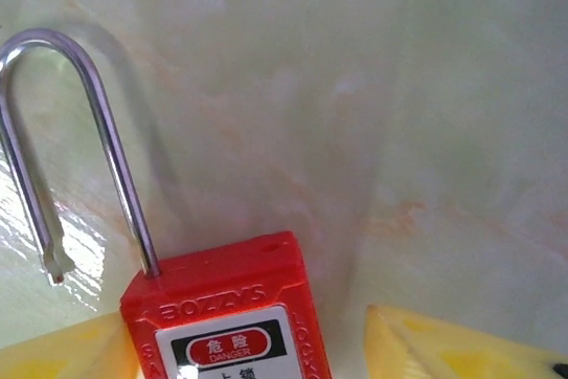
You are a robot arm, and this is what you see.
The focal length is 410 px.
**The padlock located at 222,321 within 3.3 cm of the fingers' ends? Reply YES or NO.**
YES

